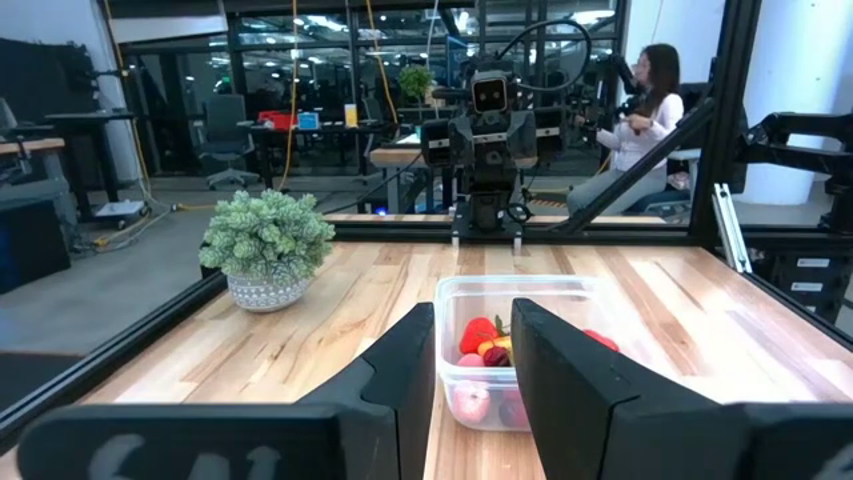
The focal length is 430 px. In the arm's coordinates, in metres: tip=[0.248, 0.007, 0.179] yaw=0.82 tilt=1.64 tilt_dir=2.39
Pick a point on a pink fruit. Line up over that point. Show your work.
Pink fruit: pixel (472, 399)
Going straight down, the gripper lands: below the picture
Gap right in the picture ≈ 0.017 m
Gap up in the picture ≈ 0.168 m
Picture right, in the arm's axes = (cos(yaw), sin(yaw)) = (cos(0.82), sin(0.82)) = (0.682, 0.731)
Picture up, in the arm's axes = (-sin(yaw), cos(yaw)) = (-0.731, 0.682)
Move = gap right × picture right + gap up × picture up = 0.017 × (0.682, 0.731) + 0.168 × (-0.731, 0.682) = (-0.111, 0.127) m
New position = tip + move = (0.248, 0.007) + (-0.111, 0.127) = (0.137, 0.134) m
Distance to move = √((-0.111)² + 0.127²) = 0.169 m
Lined up already (within 0.02 m)? 0.169 ≥ 0.02, so no
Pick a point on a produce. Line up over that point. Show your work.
Produce: pixel (481, 332)
Going straight down, the gripper lands: below the picture
Gap right in the picture ≈ 0.035 m
Gap up in the picture ≈ 0.272 m
Picture right, in the arm's axes = (cos(yaw), sin(yaw)) = (cos(0.82), sin(0.82)) = (0.682, 0.731)
Picture up, in the arm's axes = (-sin(yaw), cos(yaw)) = (-0.731, 0.682)
Move = gap right × picture right + gap up × picture up = 0.035 × (0.682, 0.731) + 0.272 × (-0.731, 0.682) = (-0.175, 0.211) m
New position = tip + move = (0.248, 0.007) + (-0.175, 0.211) = (0.073, 0.218) m
Distance to move = √((-0.175)² + 0.211²) = 0.274 m
Lined up already (within 0.02 m)? 0.274 ≥ 0.02, so no
